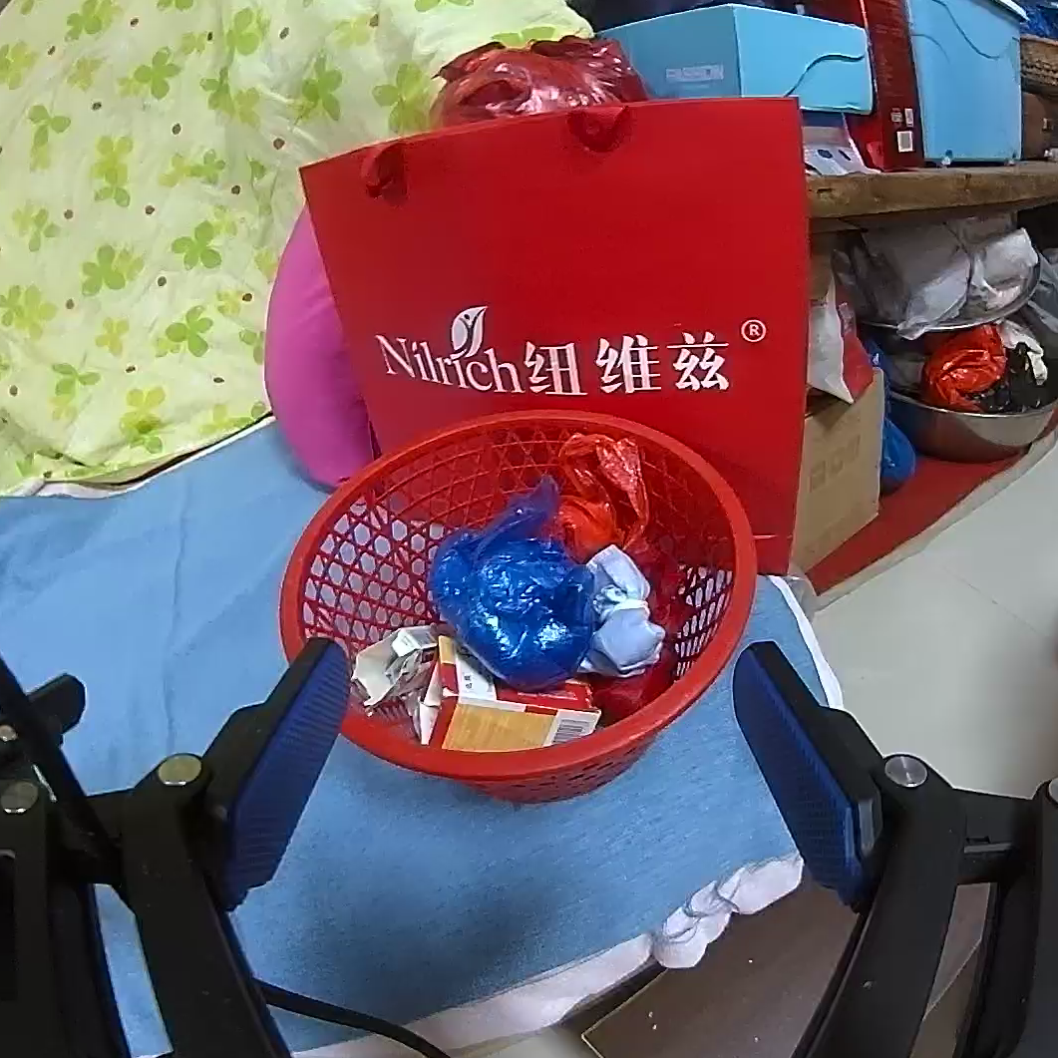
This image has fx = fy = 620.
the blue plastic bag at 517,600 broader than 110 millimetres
no

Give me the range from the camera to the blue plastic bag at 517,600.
roughly 276 millimetres

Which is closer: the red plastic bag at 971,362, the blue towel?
the blue towel

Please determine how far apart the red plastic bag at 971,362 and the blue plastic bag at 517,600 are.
roughly 1113 millimetres

